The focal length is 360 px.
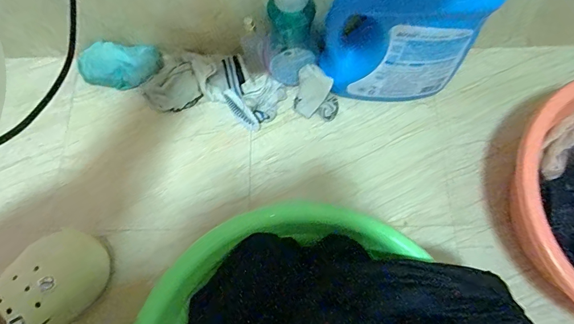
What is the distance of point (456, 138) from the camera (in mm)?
559

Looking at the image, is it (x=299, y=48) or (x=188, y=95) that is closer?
(x=299, y=48)

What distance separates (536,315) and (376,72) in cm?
38.6

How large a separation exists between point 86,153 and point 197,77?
21.3 centimetres

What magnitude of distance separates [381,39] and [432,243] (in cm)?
29.2

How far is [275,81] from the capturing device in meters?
0.57

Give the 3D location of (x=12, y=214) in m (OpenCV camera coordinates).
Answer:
(-0.410, 0.078, 0.541)

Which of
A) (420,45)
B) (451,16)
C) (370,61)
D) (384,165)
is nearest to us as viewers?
(451,16)

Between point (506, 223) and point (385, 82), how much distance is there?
0.27 m

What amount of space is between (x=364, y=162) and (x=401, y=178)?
5.9 cm

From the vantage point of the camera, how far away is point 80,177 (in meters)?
0.56

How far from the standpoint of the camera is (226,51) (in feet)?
1.95

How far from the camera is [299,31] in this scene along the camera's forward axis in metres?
0.49

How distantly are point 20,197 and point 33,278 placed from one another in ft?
0.53

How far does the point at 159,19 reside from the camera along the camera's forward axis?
547 millimetres

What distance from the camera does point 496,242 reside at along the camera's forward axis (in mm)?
519

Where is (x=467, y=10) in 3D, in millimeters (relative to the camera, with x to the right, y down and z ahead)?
(198, -166, 398)

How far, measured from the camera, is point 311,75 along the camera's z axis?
528mm

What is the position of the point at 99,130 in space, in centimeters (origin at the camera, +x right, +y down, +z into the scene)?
(-30.1, -5.0, 58.3)

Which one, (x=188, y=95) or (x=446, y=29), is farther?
(x=188, y=95)

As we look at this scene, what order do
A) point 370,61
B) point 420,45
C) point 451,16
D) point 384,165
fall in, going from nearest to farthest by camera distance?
point 451,16
point 420,45
point 370,61
point 384,165

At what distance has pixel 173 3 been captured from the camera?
514 millimetres

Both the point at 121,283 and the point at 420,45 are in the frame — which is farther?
the point at 121,283
